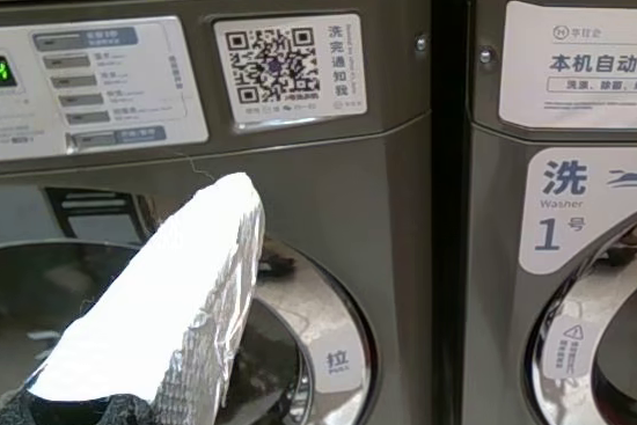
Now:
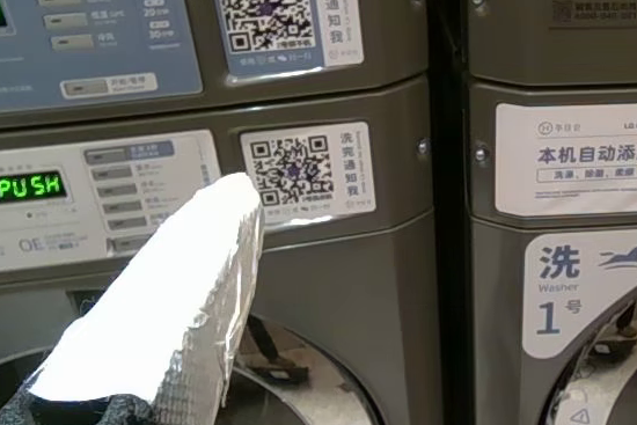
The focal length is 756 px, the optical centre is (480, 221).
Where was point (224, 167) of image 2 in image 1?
[195, 61]
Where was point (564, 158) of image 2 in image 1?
[579, 66]
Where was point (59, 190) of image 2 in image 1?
[7, 78]
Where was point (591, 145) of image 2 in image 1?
[610, 54]
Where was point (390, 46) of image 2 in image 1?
out of view
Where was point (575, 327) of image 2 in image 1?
[575, 244]
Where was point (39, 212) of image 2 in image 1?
out of view
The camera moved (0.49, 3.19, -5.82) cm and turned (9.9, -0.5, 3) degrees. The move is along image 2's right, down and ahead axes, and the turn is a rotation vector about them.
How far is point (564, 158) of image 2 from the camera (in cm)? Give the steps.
Match in image 1: (579, 66)
Lens distortion: small
With the camera's turn undone = (579, 66) rotated by (-9.9, 0.5, -3) degrees = (579, 194)
Shift in y = 194 - 158 = 36 px
Pixels from centre = 194 - 221 = -27 px
Depth = (focal length * move down - pixels from centre * move ahead) / shift = (756 * 3.19 - (-27) * (-5.82)) / 36 = (2411.64 - 157.14) / 36 = 2254.5 / 36 = 62.6 cm
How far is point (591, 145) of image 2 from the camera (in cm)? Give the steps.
Match in image 1: (610, 54)
Lens distortion: small
With the camera's turn undone = (610, 54) rotated by (-9.9, 0.5, -3) degrees = (608, 180)
Shift in y = 180 - 145 = 35 px
Pixels from centre = 180 - 221 = -41 px
Depth = (focal length * move down - pixels from centre * move ahead) / shift = (756 * 3.19 - (-41) * (-5.82)) / 35 = (2411.64 - 238.62) / 35 = 2173.02 / 35 = 62.1 cm
